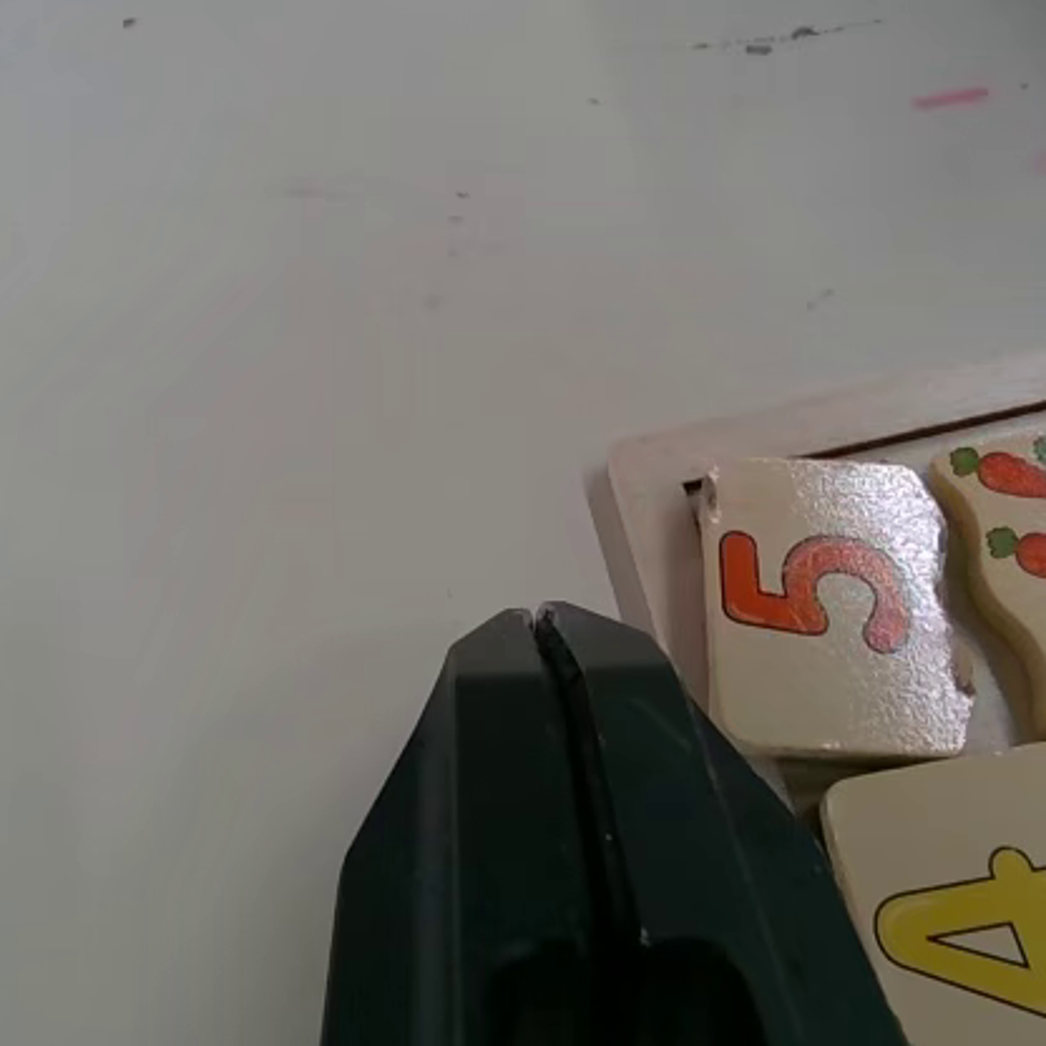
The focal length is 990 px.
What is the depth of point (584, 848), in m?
0.065
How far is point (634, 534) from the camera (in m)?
0.125
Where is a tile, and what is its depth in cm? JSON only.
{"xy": [833, 662], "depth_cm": 11.0}
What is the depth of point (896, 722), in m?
0.105
